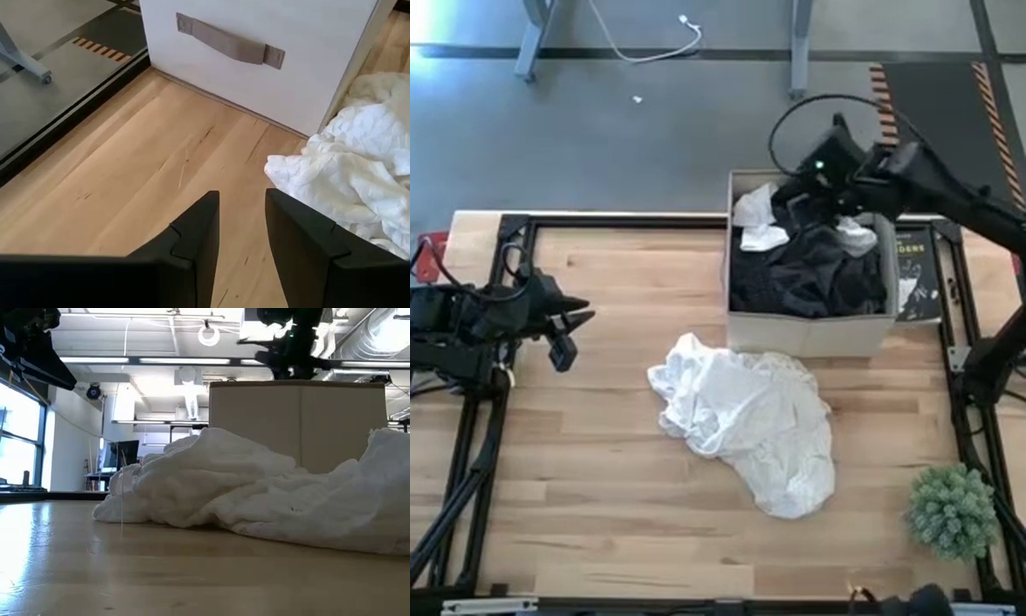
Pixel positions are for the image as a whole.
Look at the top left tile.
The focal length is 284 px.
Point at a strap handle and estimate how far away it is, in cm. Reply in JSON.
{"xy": [230, 38], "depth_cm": 32.3}
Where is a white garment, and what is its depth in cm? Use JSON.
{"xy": [405, 168], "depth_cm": 26.8}
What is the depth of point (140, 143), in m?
0.380
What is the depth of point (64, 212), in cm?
32.2
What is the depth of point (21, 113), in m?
1.631
